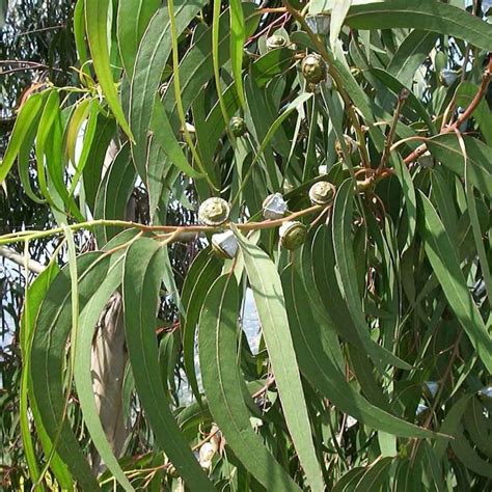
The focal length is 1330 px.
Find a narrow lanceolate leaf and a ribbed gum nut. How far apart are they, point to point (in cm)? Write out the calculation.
Narrow lanceolate leaf: pixel (147, 356), depth ≈ 89.9 cm
Ribbed gum nut: pixel (214, 212), depth ≈ 89.0 cm
Gap in the image plane ≈ 10.8 cm
Depth gap = 89.9 - 89.0 = 0.9 cm
Total distance = √(gap in the image plane² + depth gap²) = √(10.8² + 0.9²) = 10.8 cm
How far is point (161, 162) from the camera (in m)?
1.046
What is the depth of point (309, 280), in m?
1.016
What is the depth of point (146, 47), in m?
0.887
